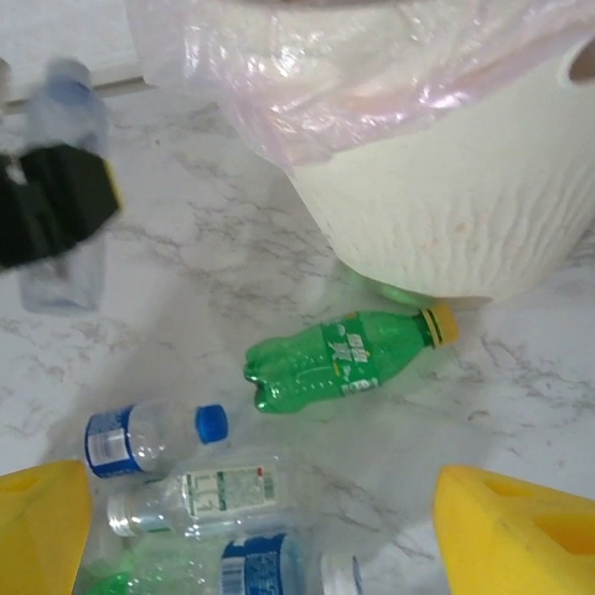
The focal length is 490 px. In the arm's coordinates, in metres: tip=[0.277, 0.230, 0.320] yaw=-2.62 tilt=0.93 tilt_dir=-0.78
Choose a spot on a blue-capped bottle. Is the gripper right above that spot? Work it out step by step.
Blue-capped bottle: at (145, 434)
Where the gripper would land: (407, 525)
Offset right in the picture ~ -0.191 m
Offset up in the picture ~ 0.066 m
Picture right, in the arm's axes = (cos(yaw), sin(yaw)) = (cos(-2.62), sin(-2.62)) = (-0.867, -0.498)
Picture up, in the arm's axes = (-sin(yaw), cos(yaw)) = (0.498, -0.867)
Move = offset right * picture right + offset up * picture up = -0.191 * (-0.867, -0.498) + 0.066 * (0.498, -0.867) = (0.198, 0.038) m
New position = tip + move = (0.277, 0.230) + (0.198, 0.038) = (0.475, 0.268) m
Distance to move = sqrt(0.198**2 + 0.038**2) = 0.202 m
Lined up (within 0.02 m)? 0.202 >= 0.02, so no
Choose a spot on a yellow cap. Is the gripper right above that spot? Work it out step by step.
Yellow cap: at (444, 325)
Where the gripper would land: (407, 525)
Offset right in the picture ~ 0.046 m
Offset up in the picture ~ 0.134 m
Picture right, in the arm's axes = (cos(yaw), sin(yaw)) = (cos(-2.62), sin(-2.62)) = (-0.867, -0.498)
Picture up, in the arm's axes = (-sin(yaw), cos(yaw)) = (0.498, -0.867)
Move = offset right * picture right + offset up * picture up = 0.046 * (-0.867, -0.498) + 0.134 * (0.498, -0.867) = (0.027, -0.139) m
New position = tip + move = (0.277, 0.230) + (0.027, -0.139) = (0.304, 0.091) m
Distance to move = sqrt(0.027**2 + (-0.139)**2) = 0.142 m
Lined up (within 0.02 m)? 0.142 >= 0.02, so no
